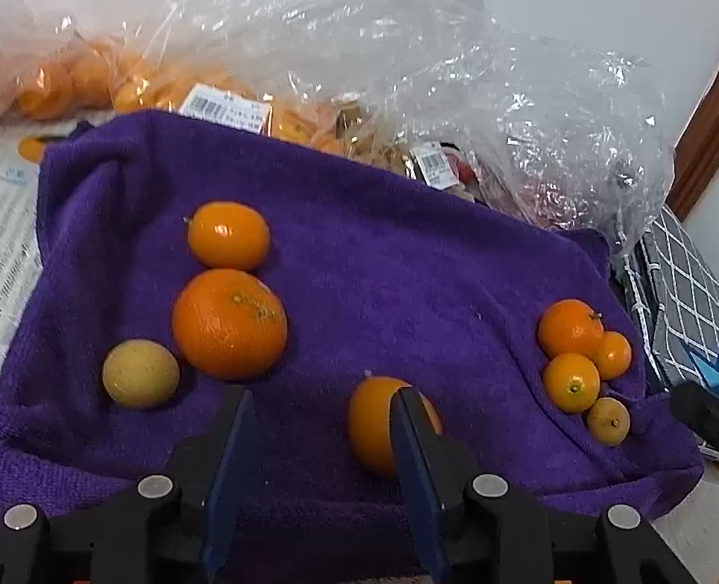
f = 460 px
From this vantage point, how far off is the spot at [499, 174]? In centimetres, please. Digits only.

35.2

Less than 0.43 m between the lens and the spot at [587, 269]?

Yes.

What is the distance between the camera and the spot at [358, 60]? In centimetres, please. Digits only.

32.9

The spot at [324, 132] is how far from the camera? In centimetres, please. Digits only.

30.1

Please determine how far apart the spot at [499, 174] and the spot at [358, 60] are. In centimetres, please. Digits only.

14.5

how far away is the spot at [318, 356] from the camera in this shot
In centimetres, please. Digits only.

19.2

